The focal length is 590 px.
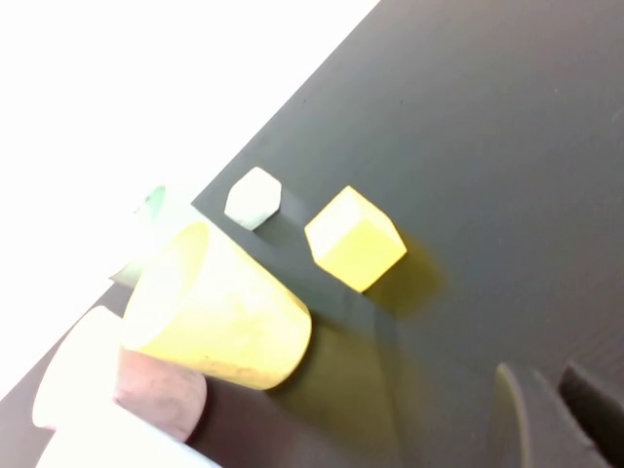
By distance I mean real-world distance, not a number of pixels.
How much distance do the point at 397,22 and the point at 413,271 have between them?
267 mm

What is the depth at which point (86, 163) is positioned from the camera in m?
0.612

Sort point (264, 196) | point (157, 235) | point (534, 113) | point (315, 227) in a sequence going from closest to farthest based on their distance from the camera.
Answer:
1. point (534, 113)
2. point (315, 227)
3. point (157, 235)
4. point (264, 196)

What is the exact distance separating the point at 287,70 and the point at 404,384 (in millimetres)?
391

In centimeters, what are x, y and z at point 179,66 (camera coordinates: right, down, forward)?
(-11.8, -16.6, 56.3)

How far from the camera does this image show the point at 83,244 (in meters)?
0.674

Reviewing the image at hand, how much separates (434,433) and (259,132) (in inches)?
16.45

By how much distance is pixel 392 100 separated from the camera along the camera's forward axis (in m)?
0.421

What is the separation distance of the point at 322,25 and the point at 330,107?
0.347 feet

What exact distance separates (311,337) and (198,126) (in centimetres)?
33.2

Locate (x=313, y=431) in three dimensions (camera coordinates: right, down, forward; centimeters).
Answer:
(0.5, 9.6, 29.7)

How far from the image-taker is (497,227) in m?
0.277

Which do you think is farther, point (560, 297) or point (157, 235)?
point (157, 235)

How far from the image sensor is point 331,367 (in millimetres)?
313

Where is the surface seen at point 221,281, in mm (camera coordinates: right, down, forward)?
(-41, 20, 294)

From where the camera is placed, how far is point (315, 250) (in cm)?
31.6

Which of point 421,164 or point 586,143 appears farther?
point 421,164

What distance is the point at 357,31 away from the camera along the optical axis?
0.544m

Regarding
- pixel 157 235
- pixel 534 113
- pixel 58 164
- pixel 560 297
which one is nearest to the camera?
pixel 560 297

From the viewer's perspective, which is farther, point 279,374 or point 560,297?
point 279,374

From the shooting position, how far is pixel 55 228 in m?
0.656

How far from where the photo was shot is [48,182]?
2.036 feet

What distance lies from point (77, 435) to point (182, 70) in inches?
15.46
